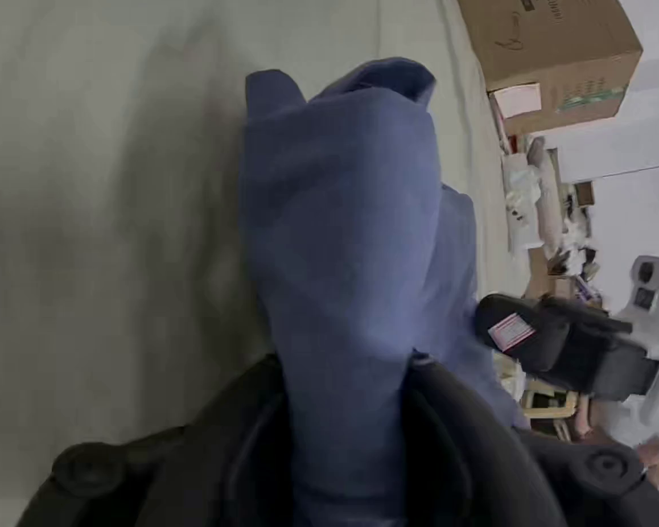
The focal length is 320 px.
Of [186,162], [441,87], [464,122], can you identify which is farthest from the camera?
[464,122]

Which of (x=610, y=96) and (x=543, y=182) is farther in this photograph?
(x=543, y=182)

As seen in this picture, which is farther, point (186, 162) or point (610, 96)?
point (610, 96)

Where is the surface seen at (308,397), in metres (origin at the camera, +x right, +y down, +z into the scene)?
(-0.006, 0.035, 0.082)

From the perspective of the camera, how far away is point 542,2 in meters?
0.565

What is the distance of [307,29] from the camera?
0.468 ft

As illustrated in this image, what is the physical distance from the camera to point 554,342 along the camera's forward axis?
0.496 ft

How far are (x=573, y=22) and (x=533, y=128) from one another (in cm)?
51.0

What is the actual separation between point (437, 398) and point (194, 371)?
7.2cm

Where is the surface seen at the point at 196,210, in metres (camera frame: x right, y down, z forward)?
(-0.043, -0.016, 0.099)

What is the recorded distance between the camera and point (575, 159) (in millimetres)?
2011

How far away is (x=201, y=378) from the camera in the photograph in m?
0.098

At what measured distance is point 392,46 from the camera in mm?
227

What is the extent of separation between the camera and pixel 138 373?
82 millimetres

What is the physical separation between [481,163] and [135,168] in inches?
20.06

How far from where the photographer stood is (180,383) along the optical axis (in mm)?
92

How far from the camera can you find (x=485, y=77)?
28.18 inches

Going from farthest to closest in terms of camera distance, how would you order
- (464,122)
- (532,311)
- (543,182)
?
(543,182) > (464,122) > (532,311)

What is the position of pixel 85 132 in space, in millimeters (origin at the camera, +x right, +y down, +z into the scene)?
(-69, -33, 68)

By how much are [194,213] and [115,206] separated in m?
0.027

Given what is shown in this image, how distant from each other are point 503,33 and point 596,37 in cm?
27.4

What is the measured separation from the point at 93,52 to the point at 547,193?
1.467m
